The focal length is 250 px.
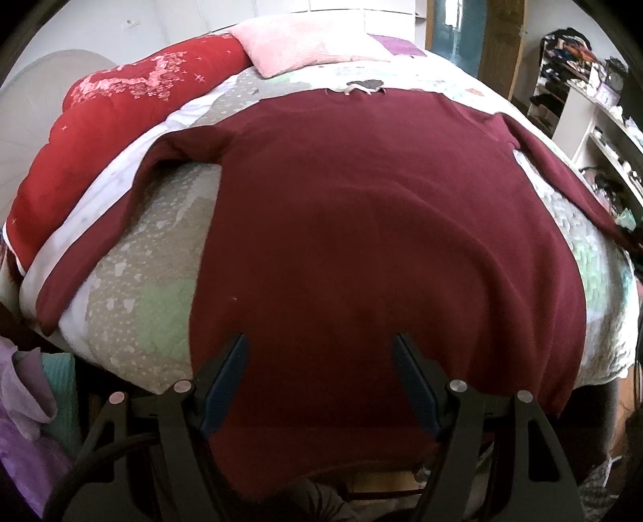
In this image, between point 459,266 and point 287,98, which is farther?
point 287,98

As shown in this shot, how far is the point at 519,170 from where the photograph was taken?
21.3 cm

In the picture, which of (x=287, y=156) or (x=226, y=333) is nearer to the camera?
(x=226, y=333)

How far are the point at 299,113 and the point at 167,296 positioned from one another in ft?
0.915

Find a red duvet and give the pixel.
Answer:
[112,133]

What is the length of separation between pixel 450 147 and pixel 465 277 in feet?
0.577

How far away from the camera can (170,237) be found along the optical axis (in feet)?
0.682

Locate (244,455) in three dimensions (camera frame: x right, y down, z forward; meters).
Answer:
(-0.044, 0.108, 0.111)

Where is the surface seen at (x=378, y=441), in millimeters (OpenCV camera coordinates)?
(33, 95, 112)

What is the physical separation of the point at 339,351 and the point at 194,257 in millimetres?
143

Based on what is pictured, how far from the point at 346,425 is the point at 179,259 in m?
0.184

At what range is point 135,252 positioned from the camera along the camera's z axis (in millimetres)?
198

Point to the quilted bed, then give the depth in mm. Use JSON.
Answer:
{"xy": [133, 304], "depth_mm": 169}

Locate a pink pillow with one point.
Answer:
[297,48]

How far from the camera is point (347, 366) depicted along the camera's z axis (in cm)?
13.5

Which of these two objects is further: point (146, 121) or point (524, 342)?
point (146, 121)

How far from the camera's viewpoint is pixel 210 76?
1.512ft

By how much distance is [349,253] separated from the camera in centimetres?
16.9

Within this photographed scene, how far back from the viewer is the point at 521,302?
13.6 centimetres

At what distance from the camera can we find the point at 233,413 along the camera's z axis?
127mm
